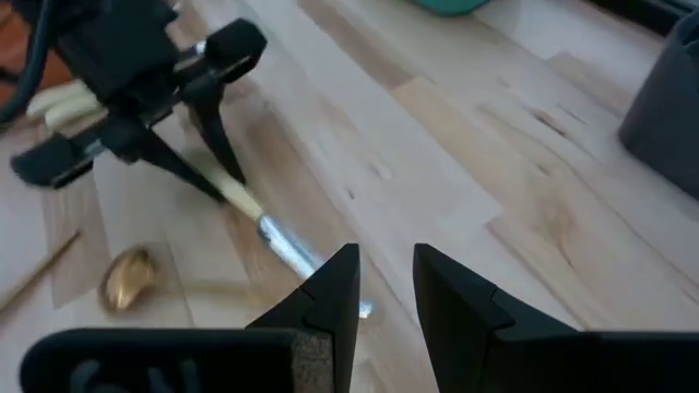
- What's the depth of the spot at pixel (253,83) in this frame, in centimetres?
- 35.5 cm
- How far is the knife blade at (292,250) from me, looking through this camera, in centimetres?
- 25.4 cm
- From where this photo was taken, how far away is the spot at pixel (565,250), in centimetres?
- 22.6 cm
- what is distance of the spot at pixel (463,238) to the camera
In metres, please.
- 0.240 m
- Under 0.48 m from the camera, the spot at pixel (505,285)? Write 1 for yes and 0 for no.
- 1
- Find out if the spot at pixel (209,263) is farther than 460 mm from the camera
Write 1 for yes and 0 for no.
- 0
